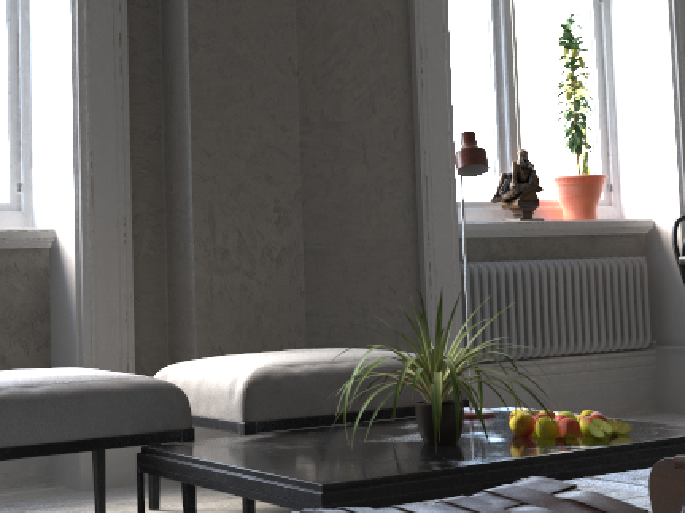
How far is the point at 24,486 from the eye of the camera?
496 centimetres

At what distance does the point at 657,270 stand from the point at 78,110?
10.3ft

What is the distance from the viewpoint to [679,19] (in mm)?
6697

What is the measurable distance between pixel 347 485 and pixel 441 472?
0.26 m

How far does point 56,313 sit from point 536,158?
714 cm

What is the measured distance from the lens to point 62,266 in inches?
196

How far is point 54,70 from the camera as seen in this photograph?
16.4 feet

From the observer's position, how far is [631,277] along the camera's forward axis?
21.8 ft

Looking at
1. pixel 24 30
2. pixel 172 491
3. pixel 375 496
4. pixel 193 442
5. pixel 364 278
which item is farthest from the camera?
pixel 364 278

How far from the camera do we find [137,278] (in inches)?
198

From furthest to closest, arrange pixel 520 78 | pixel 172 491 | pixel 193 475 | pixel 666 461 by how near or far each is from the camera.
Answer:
pixel 520 78, pixel 172 491, pixel 193 475, pixel 666 461

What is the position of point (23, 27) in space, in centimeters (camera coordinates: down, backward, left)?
(-86, -517, 120)

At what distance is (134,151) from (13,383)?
151 centimetres

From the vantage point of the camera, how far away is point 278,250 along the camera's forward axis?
5.15 m

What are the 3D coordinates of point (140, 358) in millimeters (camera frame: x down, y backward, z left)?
(361, -5034, 721)

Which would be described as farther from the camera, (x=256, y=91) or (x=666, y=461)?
(x=256, y=91)

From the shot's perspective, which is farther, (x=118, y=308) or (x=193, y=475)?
(x=118, y=308)

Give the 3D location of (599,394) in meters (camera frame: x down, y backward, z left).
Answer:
(0.62, -6.64, -1.17)

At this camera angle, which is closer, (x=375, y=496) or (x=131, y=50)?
(x=375, y=496)

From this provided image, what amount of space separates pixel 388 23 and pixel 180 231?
135cm

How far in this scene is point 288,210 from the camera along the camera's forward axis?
5.18 m

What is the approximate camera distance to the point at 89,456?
4853mm

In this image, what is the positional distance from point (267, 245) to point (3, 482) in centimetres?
124
